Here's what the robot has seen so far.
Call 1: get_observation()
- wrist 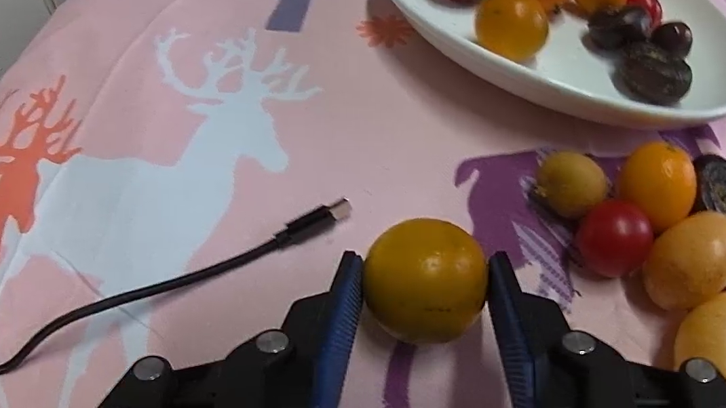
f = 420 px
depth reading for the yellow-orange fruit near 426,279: 4.2 in
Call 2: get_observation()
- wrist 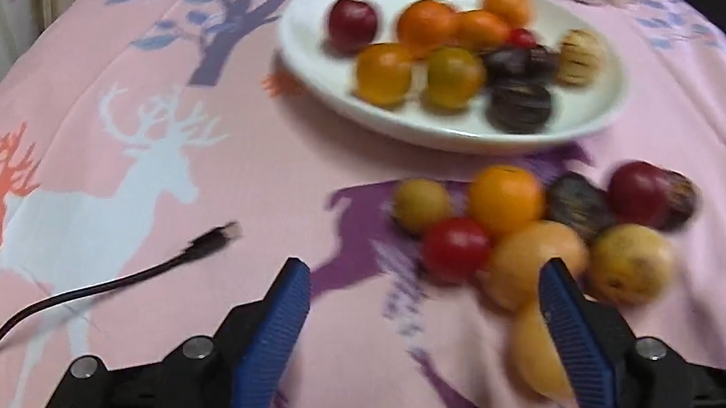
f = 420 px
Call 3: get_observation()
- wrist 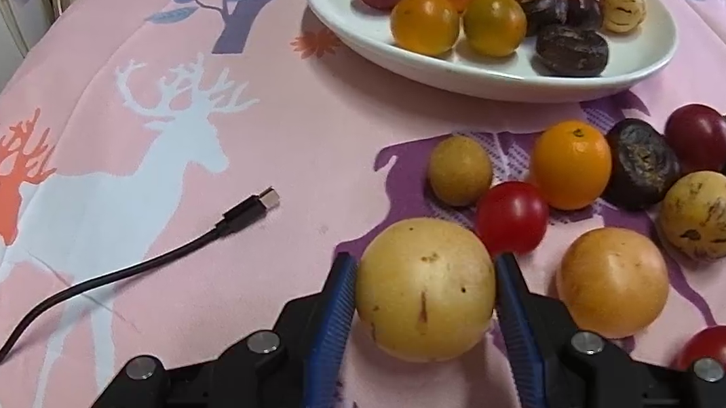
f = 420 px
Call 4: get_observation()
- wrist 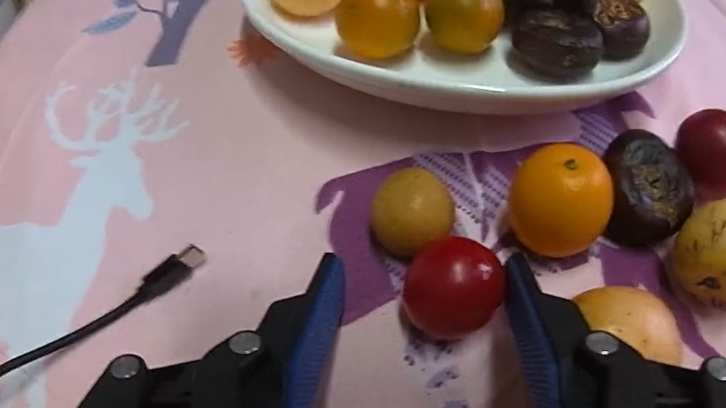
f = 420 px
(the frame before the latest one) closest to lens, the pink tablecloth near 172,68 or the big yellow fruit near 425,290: The big yellow fruit
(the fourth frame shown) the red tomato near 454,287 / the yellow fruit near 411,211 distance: 1.1 in
